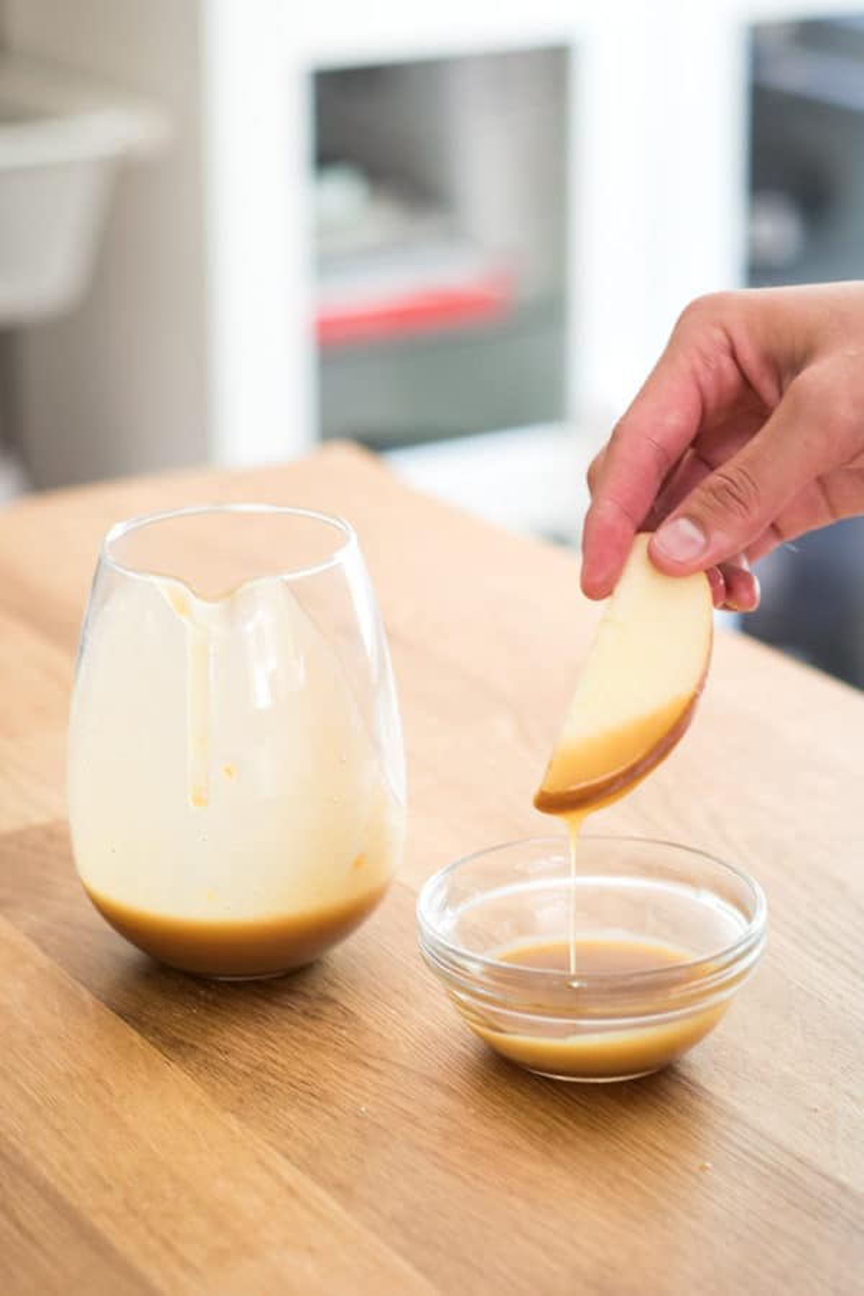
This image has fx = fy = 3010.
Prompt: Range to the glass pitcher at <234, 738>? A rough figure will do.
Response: 80 centimeters

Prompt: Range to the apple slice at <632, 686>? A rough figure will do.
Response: 81 centimeters

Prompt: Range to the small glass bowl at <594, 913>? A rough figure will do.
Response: 85 centimeters

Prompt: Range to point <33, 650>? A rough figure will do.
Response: 107 centimeters

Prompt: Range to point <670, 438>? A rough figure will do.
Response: 91 centimeters

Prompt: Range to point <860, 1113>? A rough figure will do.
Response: 77 centimeters

